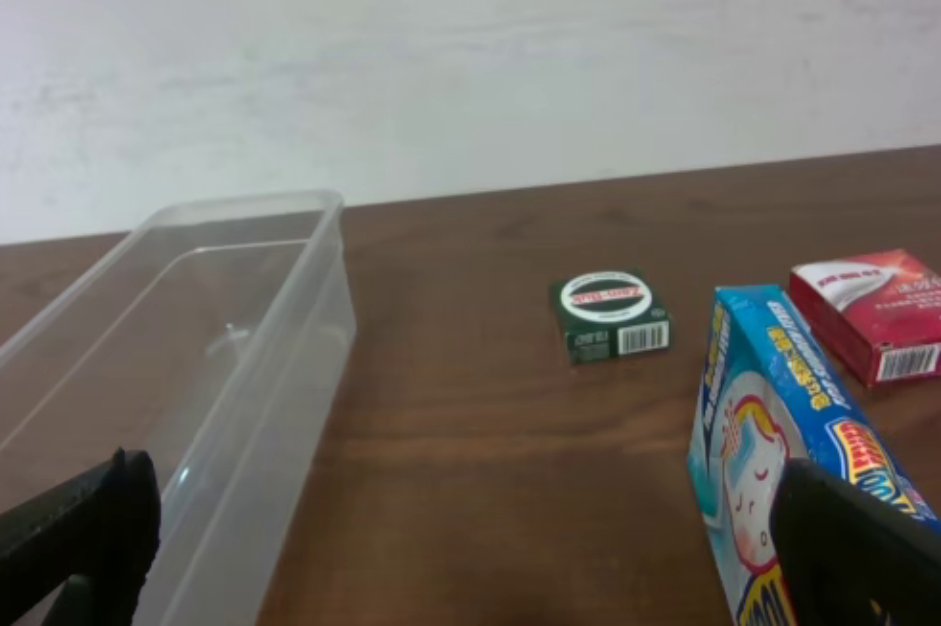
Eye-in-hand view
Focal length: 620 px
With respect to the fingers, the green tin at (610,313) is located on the right.
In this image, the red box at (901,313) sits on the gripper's right.
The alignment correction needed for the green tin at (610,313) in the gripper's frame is 8.6 centimetres to the right and 10.3 centimetres down.
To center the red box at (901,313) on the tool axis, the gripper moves 22.9 centimetres to the right and 8.0 centimetres down.
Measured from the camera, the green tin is 37.5 centimetres away.
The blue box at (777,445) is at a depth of 19.5 centimetres.
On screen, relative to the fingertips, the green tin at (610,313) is higher.
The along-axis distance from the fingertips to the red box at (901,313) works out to 21.8 centimetres.
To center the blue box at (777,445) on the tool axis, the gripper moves 9.8 centimetres to the right and 5.8 centimetres down.
